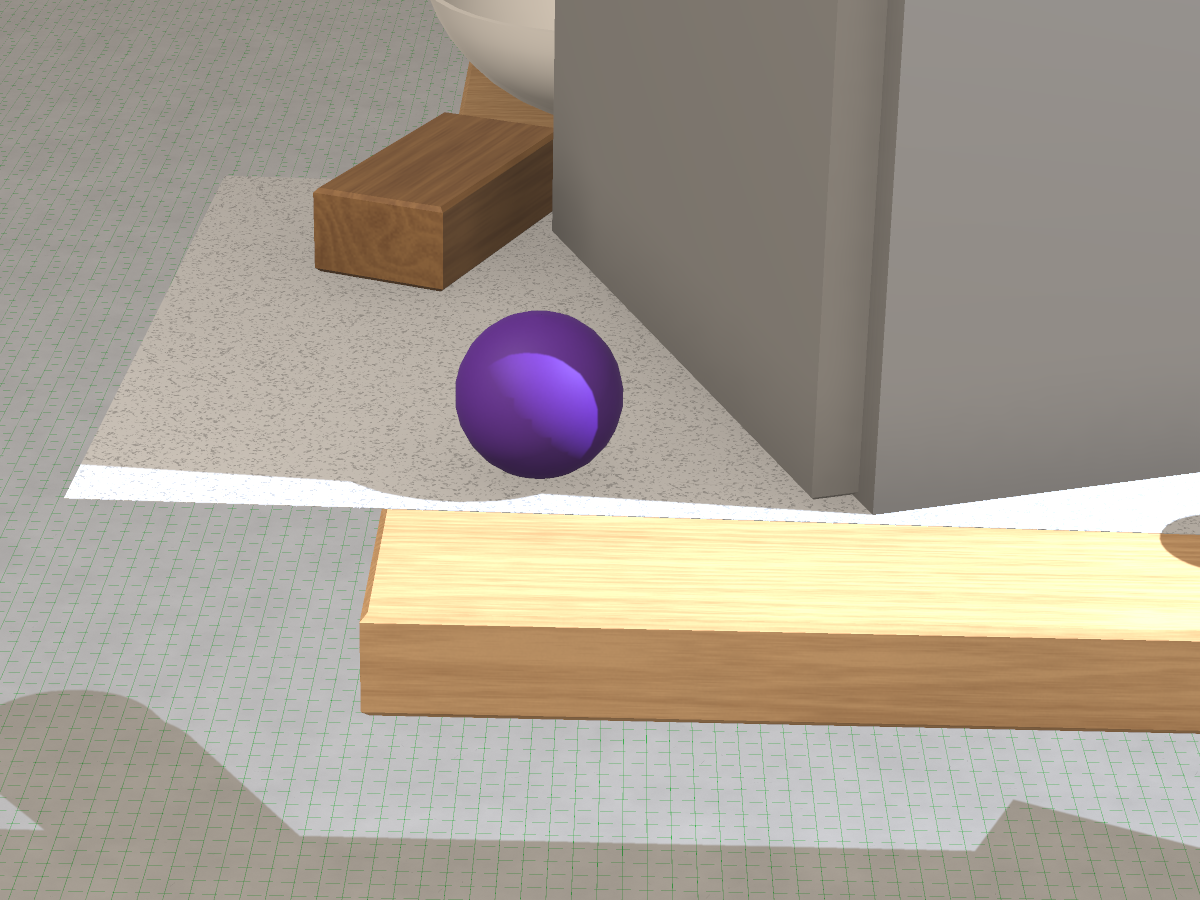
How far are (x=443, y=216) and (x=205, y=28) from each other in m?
3.459

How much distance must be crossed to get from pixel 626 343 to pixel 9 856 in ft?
4.512

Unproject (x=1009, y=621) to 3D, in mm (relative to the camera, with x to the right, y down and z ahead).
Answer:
(104, 44, 729)

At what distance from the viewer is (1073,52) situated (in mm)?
750

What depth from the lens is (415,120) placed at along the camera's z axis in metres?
3.890

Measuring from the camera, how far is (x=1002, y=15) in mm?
739

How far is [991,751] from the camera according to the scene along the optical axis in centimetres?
232.8

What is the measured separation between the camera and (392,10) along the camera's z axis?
14.480ft

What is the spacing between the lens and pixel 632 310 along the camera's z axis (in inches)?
36.07

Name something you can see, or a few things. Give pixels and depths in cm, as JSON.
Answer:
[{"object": "block", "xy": [435, 201], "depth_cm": 93.3}]

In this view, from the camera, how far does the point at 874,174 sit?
756mm

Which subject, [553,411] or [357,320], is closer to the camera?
[553,411]

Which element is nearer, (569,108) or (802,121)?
(802,121)

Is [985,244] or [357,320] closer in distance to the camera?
[985,244]

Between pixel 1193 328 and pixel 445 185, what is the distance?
0.886ft

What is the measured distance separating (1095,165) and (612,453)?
0.160m

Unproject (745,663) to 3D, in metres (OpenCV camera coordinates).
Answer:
(0.037, 0.054, 0.729)

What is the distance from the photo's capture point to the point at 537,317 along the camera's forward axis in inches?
31.04
